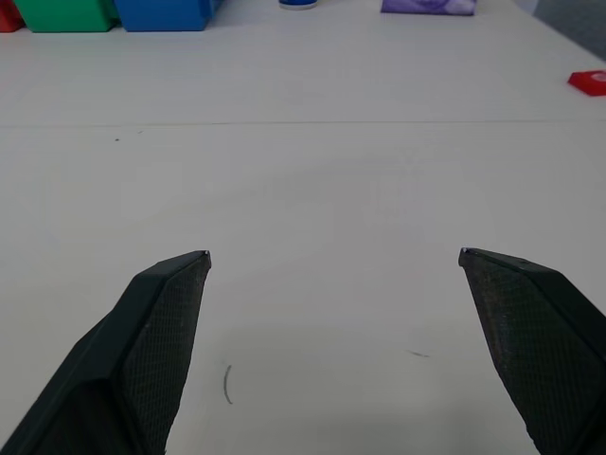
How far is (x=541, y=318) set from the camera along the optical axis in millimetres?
70

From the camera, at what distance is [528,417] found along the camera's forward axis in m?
0.074

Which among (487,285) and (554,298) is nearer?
(554,298)

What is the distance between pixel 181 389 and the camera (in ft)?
0.268

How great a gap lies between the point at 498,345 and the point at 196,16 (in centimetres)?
52.9

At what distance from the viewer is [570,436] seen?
6.3 centimetres

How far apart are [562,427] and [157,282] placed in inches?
3.06

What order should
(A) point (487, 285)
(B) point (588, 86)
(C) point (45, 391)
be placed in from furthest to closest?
(B) point (588, 86) → (A) point (487, 285) → (C) point (45, 391)

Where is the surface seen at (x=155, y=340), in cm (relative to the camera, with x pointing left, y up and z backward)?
(2.5, -2.1, -6.8)

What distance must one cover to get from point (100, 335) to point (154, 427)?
0.065 ft

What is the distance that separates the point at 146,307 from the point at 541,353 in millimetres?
73

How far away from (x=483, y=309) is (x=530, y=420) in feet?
0.085

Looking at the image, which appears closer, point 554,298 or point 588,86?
point 554,298

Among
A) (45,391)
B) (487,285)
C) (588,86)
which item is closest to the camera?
(45,391)

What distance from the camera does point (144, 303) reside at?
0.227 feet

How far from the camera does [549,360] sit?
0.068 meters

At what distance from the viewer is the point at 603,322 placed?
63 mm

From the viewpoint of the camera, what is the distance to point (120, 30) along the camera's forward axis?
1.669ft

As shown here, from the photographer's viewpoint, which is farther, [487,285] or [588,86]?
[588,86]

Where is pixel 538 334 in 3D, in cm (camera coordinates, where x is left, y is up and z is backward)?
(-4.7, -2.1, -7.1)

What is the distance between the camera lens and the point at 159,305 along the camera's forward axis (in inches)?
2.78

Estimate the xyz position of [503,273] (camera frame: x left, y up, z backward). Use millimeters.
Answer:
(-47, -11, -84)
